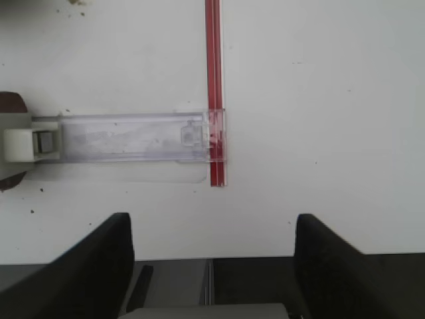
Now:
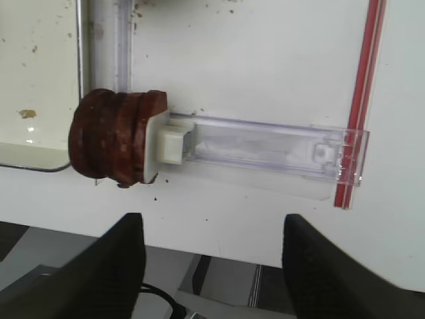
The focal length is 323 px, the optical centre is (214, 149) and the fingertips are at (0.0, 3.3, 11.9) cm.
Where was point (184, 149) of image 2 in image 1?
[44, 147]
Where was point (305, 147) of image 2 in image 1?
[173, 133]
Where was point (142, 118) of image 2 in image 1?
out of view
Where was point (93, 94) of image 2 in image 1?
out of view
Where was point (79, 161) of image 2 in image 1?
out of view
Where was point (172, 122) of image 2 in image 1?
[34, 125]
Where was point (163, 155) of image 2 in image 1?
[11, 154]
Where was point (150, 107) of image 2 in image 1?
out of view
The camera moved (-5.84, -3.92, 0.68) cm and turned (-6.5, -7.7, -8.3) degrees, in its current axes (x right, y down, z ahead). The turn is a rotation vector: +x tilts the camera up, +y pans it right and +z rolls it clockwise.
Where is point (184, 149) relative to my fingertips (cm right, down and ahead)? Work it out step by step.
In image 1: (44, 147)
Lens distortion: small
With the camera's turn undone = (44, 147) rotated by (6.5, 7.7, 8.3) degrees = (99, 91)
Parallax in x = 99 - 184 = -85 px
Pixels from centre = 99 - 214 = -115 px
Depth = (focal length · move right - pixels from centre · move ahead) / parallax = (323 · (-5.84) - (-115) · 0.68) / (-85) = (-1886.32 - (-78.2)) / (-85) = -1808.12 / (-85) = 21.3 cm
Right of the camera = (x - centre x) · depth / focal length = (184 - 214) · 21.3 / 323 = -2.0 cm
Down from the camera = (y - centre y) · depth / focal length = (149 - 149) · 21.3 / 323 = 0.0 cm
Offset = (right, down, depth) - fingertips = (-2.0, 0.0, 21.3) - (0.0, 3.3, 11.9) = (-2.0, -3.3, 9.4) cm
Would the fingertips close on that exact spot? no
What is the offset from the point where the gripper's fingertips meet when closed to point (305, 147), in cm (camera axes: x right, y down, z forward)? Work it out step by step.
In image 1: (173, 133)
Lens distortion: small
With the camera's turn undone = (173, 133) rotated by (6.5, 7.7, 8.3) degrees = (222, 94)
Parallax in x = 222 - 305 = -83 px
Pixels from centre = 222 - 214 = 8 px
Depth = (focal length · move right - pixels from centre · move ahead) / parallax = (323 · (-5.84) - 8 · 0.68) / (-83) = (-1886.32 - 5.44) / (-83) = -1891.76 / (-83) = 22.8 cm
Right of the camera = (x - centre x) · depth / focal length = (305 - 214) · 22.8 / 323 = 6.4 cm
Down from the camera = (y - centre y) · depth / focal length = (147 - 149) · 22.8 / 323 = -0.1 cm
Offset = (right, down, depth) - fingertips = (6.4, -0.1, 22.8) - (0.0, 3.3, 11.9) = (6.4, -3.4, 10.9) cm
Would the fingertips close on that exact spot? no
